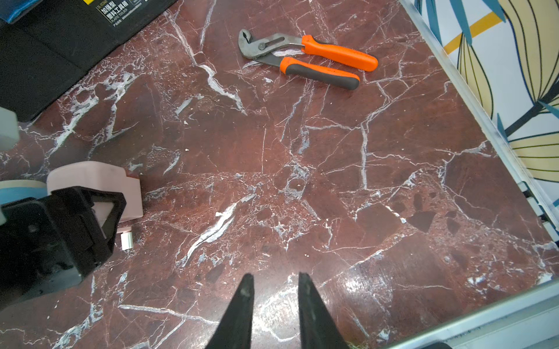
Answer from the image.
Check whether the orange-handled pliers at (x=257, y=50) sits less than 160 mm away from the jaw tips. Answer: Nope
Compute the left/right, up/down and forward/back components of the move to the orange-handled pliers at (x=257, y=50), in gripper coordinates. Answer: Left: 29 mm; up: 108 mm; forward: 269 mm
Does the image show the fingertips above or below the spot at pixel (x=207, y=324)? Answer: Above
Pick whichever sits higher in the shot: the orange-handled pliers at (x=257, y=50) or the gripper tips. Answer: The orange-handled pliers at (x=257, y=50)
